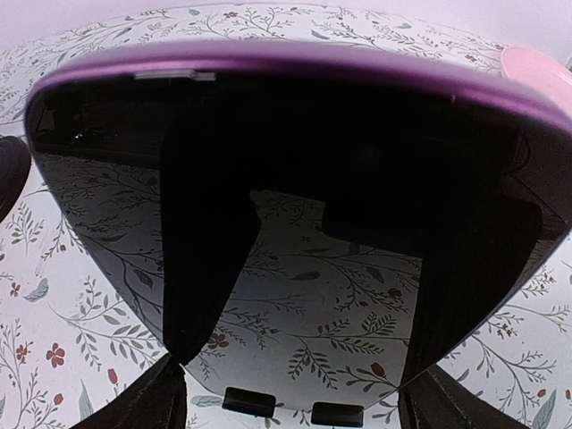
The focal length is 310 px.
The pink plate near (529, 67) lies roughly 42.0 centimetres from the fingertips.
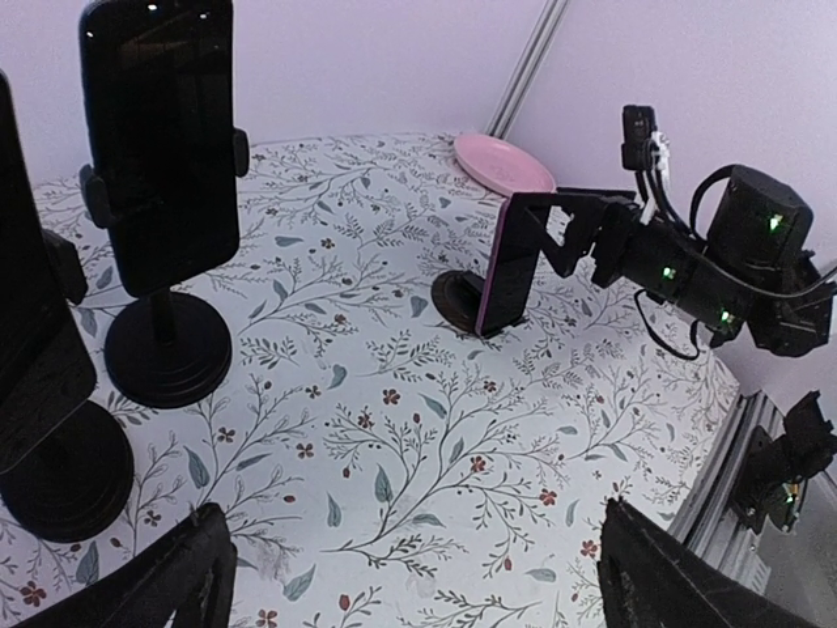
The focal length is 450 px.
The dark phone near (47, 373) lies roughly 15.5 centimetres from the fingertips.
